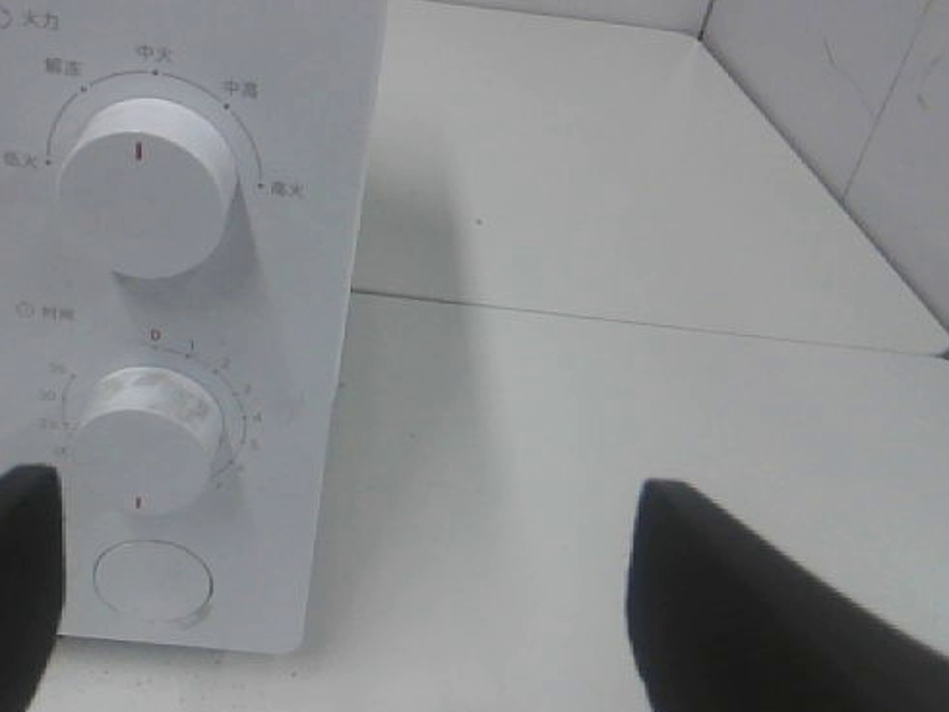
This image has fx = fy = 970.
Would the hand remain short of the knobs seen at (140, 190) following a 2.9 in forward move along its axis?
yes
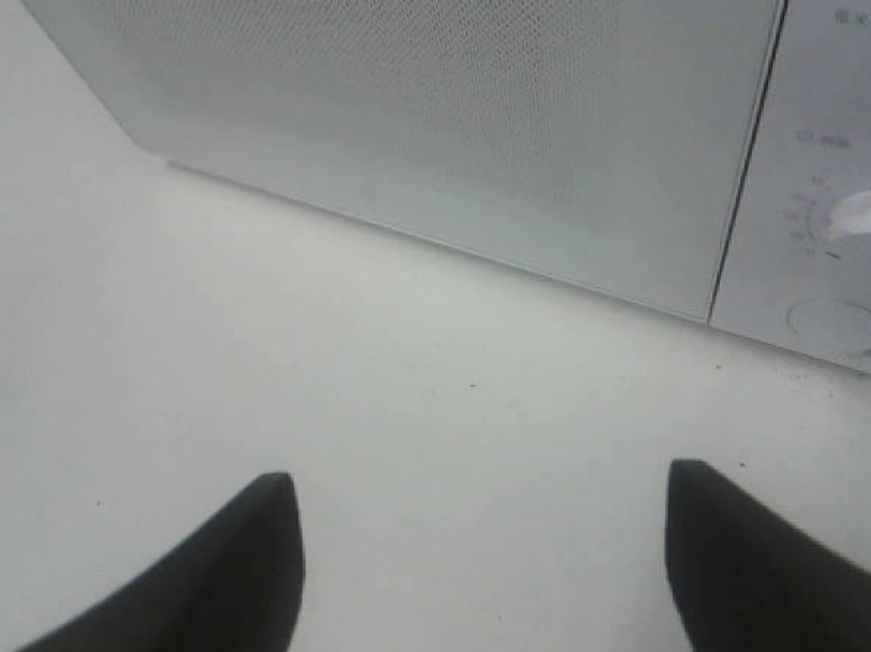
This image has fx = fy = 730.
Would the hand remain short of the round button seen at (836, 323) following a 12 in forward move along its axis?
no
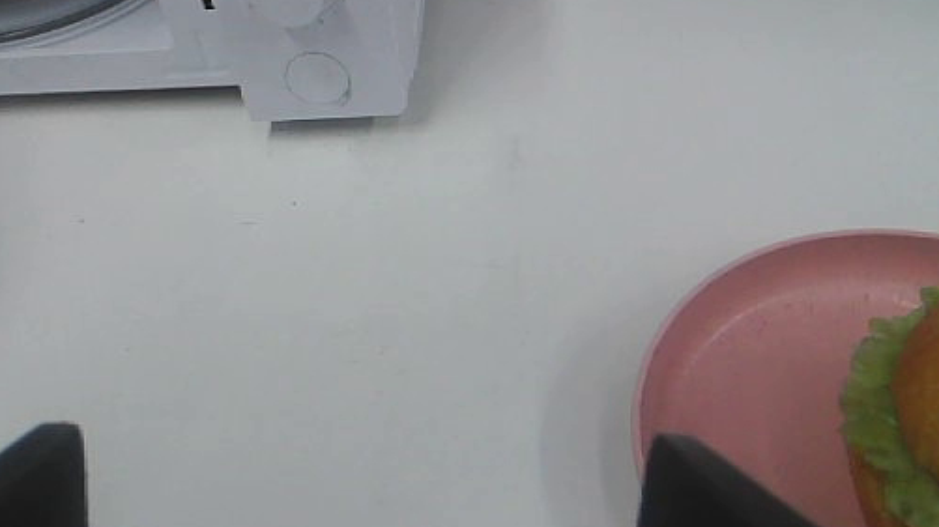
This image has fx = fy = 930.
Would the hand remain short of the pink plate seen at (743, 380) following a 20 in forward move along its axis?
no
